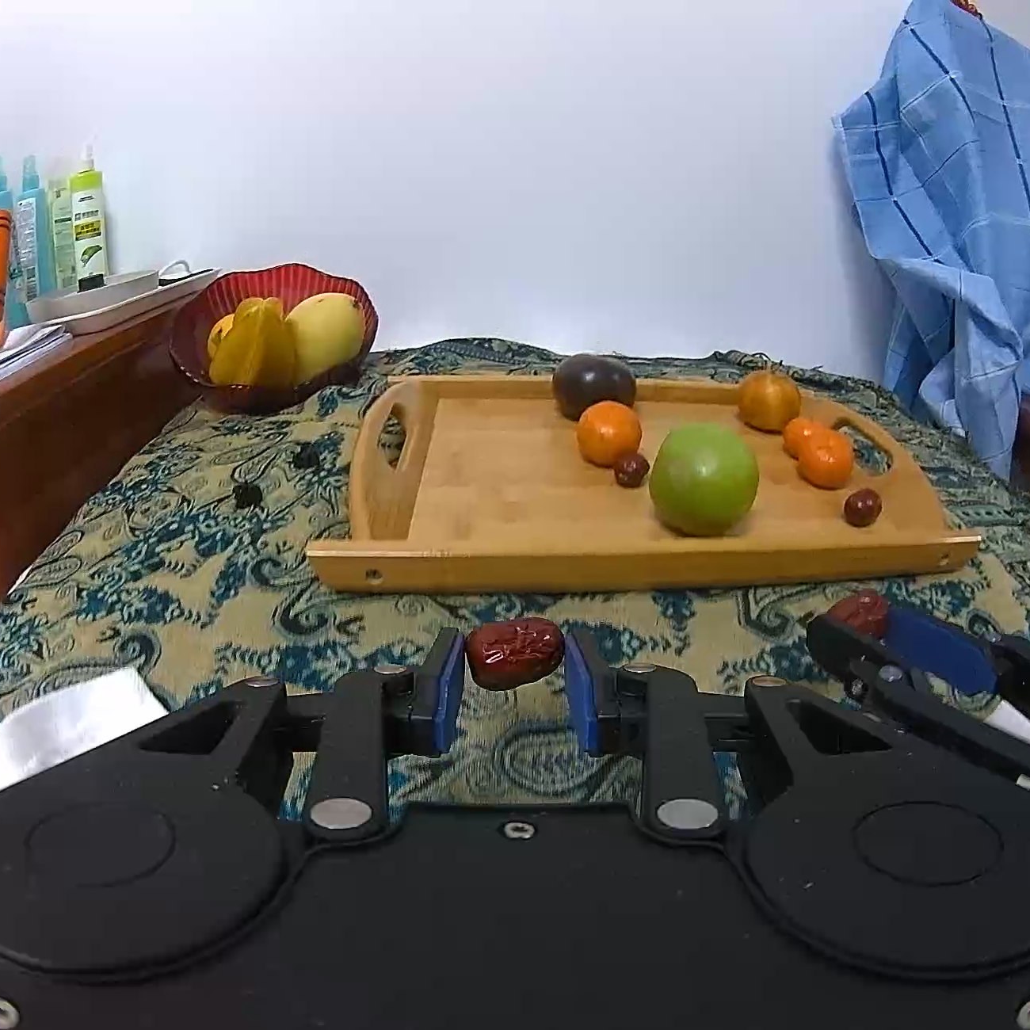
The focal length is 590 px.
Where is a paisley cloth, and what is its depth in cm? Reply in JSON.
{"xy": [184, 577], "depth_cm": 28.8}
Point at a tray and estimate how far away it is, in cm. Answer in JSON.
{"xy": [487, 498], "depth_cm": 34.5}
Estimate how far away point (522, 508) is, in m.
0.336
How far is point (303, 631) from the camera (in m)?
0.257
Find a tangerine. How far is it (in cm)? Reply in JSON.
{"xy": [610, 430], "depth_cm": 36.5}
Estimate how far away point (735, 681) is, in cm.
23.7
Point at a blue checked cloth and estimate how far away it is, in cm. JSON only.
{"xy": [989, 216], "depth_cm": 51.9}
